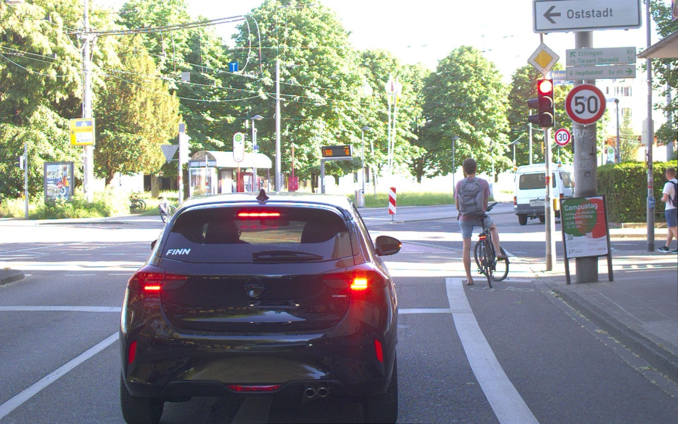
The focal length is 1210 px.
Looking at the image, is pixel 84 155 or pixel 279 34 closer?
pixel 84 155

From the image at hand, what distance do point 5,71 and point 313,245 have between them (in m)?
53.5

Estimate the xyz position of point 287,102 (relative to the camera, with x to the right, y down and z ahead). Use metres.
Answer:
(-3.01, -6.45, 74.53)

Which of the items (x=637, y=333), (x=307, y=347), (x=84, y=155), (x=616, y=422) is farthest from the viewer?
(x=84, y=155)

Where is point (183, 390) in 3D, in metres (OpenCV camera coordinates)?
(-0.89, 1.05, 6.98)

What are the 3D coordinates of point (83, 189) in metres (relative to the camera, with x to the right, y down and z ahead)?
(-11.73, -0.81, 56.14)

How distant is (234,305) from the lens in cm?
696

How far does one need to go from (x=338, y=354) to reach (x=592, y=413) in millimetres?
2074

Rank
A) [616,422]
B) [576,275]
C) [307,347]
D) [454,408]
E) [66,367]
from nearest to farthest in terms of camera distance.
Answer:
[307,347] → [616,422] → [454,408] → [66,367] → [576,275]

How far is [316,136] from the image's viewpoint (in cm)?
7682

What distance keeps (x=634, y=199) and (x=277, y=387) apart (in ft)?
103

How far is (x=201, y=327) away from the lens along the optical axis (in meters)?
7.01

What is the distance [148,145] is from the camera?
63333mm

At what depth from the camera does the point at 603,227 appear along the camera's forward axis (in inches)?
1473

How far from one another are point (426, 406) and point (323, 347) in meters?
1.67

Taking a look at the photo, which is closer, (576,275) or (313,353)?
(313,353)

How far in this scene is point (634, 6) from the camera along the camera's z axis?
17.3 metres

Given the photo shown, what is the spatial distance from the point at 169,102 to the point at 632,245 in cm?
3909

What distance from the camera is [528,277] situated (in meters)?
19.8

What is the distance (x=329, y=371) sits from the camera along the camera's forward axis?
691cm

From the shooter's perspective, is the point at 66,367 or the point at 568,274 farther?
the point at 568,274

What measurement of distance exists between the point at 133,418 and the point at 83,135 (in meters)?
50.2

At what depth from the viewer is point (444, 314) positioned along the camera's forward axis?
14.1 metres
